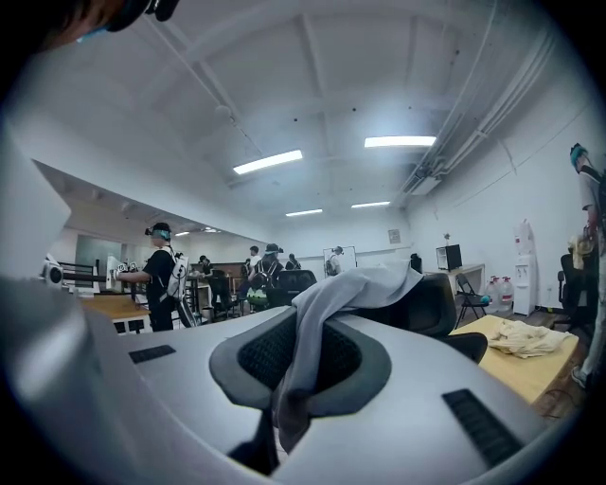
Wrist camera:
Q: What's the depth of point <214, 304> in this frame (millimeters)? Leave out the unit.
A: 2715
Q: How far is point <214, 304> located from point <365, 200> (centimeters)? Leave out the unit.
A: 567.9
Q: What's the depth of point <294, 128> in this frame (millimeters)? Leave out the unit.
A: 2414
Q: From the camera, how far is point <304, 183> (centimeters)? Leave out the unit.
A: 408.6
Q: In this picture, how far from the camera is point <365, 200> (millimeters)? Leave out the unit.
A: 5050
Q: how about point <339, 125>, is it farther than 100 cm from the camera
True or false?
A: True
